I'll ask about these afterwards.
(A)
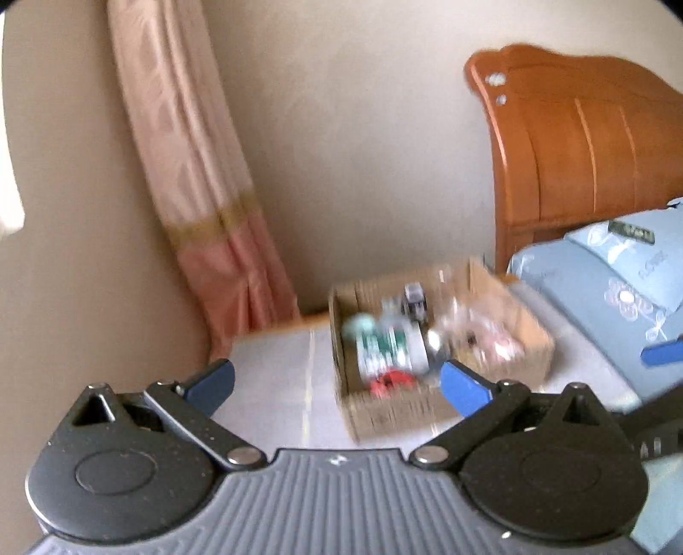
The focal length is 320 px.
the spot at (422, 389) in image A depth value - 29.8 cm
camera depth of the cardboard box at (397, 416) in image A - 31.4 cm
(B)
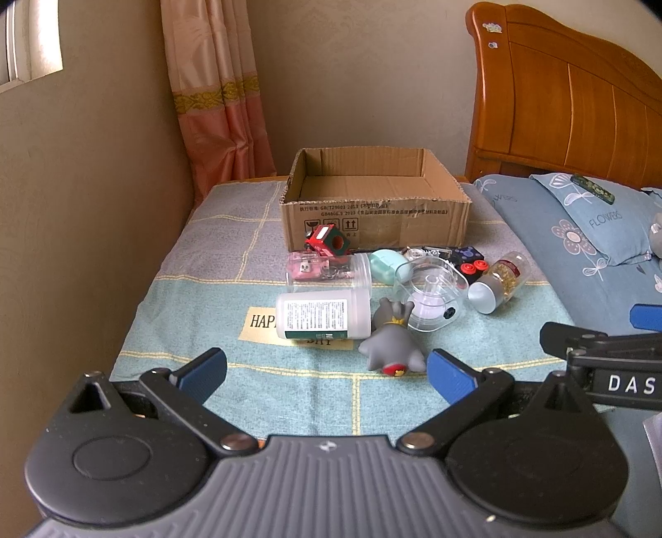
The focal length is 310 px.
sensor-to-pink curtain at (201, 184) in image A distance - 58.9 cm
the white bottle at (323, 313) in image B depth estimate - 26.2 cm
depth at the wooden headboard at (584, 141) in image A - 70.2 cm
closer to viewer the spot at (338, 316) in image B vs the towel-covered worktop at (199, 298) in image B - the spot at (338, 316) in image B
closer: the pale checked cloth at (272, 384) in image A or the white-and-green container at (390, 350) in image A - the white-and-green container
